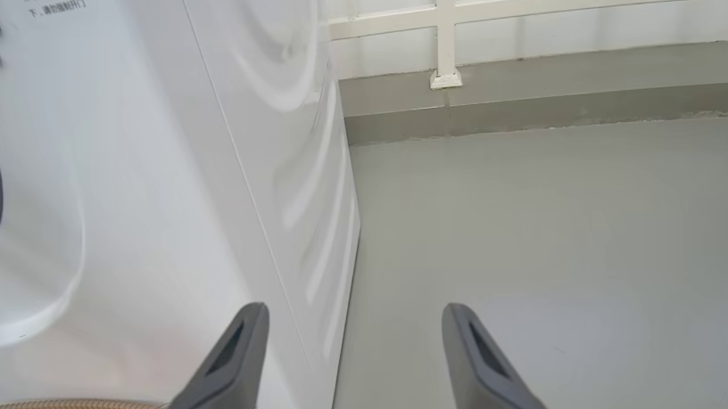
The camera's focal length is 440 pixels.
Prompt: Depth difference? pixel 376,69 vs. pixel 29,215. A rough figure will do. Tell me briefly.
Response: 94 cm, approximately.

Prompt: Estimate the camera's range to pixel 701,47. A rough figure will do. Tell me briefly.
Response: That's 111 cm.

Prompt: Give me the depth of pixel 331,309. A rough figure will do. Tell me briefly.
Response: The depth is 52 cm.

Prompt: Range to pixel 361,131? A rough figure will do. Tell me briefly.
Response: Its depth is about 109 cm.

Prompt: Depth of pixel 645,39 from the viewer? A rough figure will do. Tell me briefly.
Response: It's roughly 115 cm from the lens.

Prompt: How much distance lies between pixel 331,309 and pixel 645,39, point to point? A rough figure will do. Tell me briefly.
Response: Just about 109 cm.

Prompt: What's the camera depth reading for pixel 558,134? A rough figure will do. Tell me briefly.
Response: It's roughly 100 cm from the lens.

